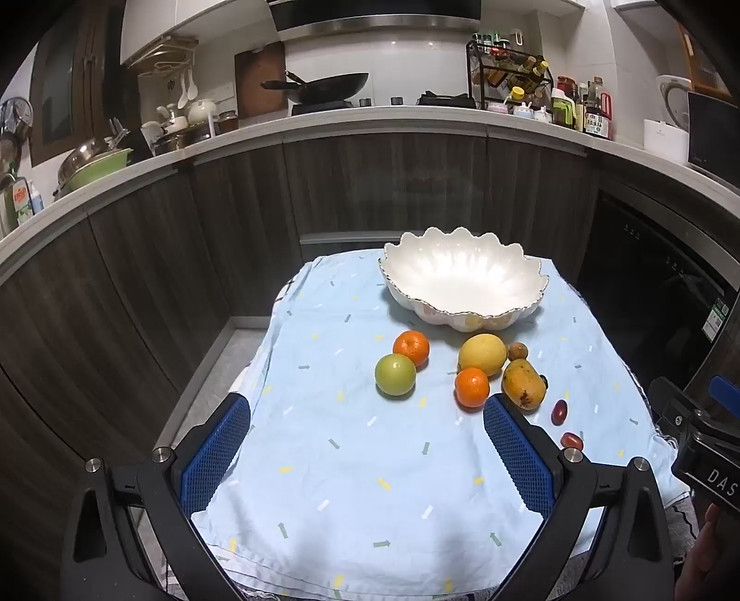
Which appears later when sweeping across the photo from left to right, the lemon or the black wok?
The lemon
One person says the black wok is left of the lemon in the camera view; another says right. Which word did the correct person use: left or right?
Left
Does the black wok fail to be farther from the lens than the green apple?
No
